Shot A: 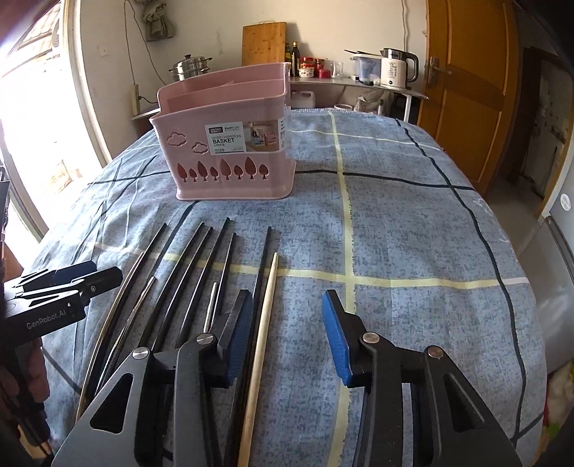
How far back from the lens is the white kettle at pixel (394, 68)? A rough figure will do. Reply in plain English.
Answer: Depth: 0.76 m.
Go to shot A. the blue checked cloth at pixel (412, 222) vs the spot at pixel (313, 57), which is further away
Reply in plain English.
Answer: Probably the spot at pixel (313, 57).
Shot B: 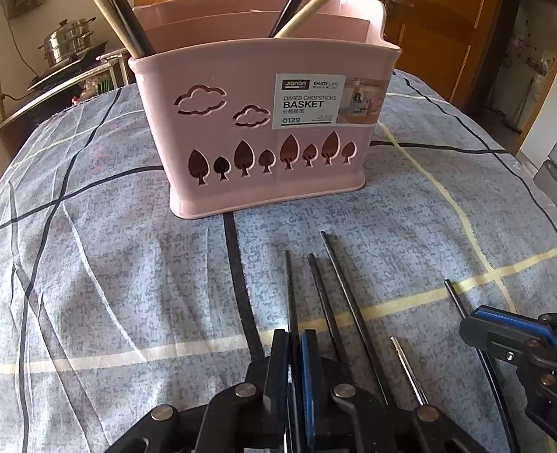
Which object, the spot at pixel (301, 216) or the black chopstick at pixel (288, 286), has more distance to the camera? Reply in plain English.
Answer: The spot at pixel (301, 216).
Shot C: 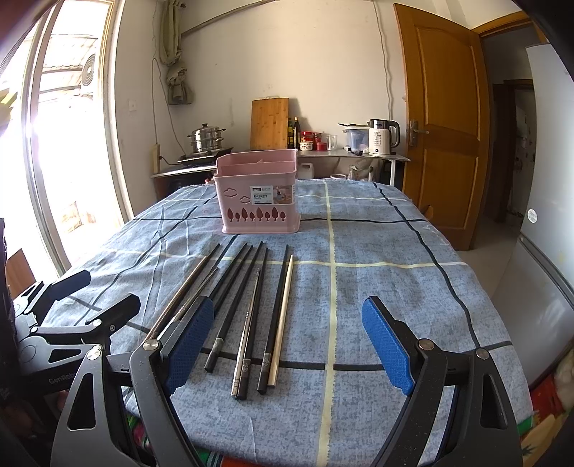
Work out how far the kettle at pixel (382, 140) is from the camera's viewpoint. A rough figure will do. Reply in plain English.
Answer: About 1.16 m.
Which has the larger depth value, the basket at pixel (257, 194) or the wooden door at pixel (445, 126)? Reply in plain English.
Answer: The wooden door is more distant.
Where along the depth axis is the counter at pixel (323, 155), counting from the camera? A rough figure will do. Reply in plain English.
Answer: Looks like 1.29 m.
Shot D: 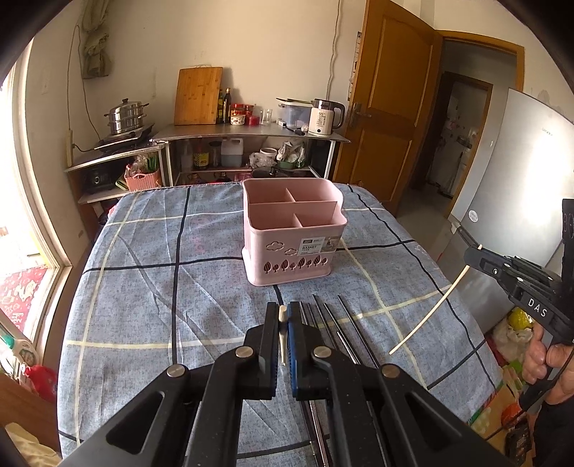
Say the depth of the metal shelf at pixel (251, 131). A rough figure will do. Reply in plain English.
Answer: Its depth is about 1.18 m.
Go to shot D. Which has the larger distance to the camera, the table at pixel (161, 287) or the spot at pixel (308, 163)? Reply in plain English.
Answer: Probably the spot at pixel (308, 163).
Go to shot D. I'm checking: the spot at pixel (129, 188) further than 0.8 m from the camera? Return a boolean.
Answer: True
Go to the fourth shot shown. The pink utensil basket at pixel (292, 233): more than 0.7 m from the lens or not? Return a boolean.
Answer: False
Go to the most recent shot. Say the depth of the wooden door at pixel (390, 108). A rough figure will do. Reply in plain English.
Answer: Close to 1.22 m.
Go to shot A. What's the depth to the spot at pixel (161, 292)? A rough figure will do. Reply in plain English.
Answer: I'd say 0.16 m.
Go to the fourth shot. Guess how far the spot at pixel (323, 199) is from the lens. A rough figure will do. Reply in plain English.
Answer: Depth: 0.38 m.
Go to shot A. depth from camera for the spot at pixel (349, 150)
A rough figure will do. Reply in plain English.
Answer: About 0.31 m.
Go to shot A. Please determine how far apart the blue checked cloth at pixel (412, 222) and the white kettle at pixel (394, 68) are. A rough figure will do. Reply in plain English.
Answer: I get 1.11 m.
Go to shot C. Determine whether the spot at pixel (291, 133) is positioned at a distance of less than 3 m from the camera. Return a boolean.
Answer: True
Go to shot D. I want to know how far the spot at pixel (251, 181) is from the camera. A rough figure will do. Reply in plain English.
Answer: Close to 0.33 m.
